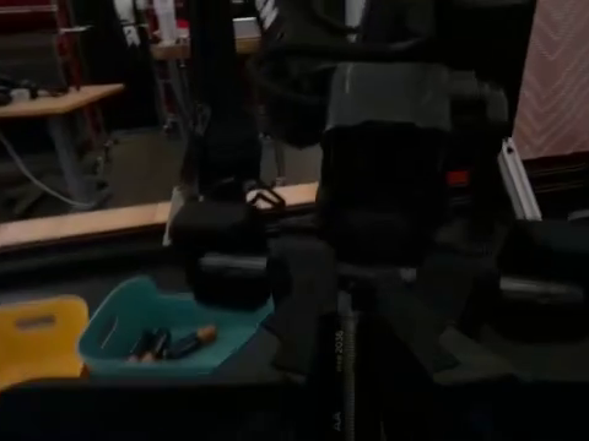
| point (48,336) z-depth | 34 centimeters. |
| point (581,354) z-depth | 32 centimeters. |
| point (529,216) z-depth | 48 centimeters. |
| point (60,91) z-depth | 251 centimeters. |
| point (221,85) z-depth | 42 centimeters. |
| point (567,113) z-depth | 116 centimeters. |
